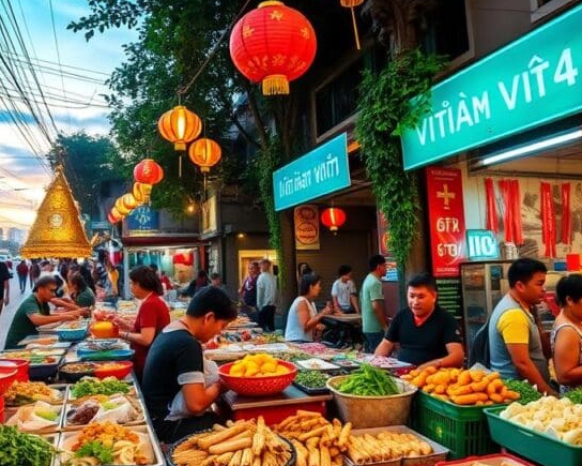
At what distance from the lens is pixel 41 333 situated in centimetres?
663

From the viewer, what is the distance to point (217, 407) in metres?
3.52

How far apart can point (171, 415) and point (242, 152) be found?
16113mm

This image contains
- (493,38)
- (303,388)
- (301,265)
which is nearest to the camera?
(303,388)

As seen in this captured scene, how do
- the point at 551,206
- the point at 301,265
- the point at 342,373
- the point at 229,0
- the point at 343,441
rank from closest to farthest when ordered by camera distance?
the point at 343,441 → the point at 342,373 → the point at 551,206 → the point at 229,0 → the point at 301,265

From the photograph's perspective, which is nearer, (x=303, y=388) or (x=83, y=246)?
(x=303, y=388)

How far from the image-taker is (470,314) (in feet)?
25.0

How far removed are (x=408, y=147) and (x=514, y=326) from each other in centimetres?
294

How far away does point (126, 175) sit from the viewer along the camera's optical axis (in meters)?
18.7

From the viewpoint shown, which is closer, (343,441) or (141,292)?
(343,441)

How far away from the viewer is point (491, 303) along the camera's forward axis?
746 centimetres

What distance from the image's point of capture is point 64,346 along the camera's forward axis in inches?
219

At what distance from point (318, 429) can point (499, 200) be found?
6523 mm

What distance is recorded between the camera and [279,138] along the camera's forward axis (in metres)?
12.0

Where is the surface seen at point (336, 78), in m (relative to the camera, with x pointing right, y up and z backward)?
(1.11, 3.85, -11.37)

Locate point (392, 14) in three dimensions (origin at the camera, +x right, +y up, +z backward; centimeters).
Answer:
(145, 318, -669)

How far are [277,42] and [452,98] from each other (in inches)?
82.9

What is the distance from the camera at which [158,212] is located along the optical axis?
21915 mm

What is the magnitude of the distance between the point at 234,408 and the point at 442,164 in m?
5.77

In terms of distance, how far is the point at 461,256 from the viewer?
7279 mm

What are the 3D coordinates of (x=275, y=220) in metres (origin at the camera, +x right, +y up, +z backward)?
(-0.44, 0.35, -12.10)

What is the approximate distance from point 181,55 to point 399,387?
1003 cm
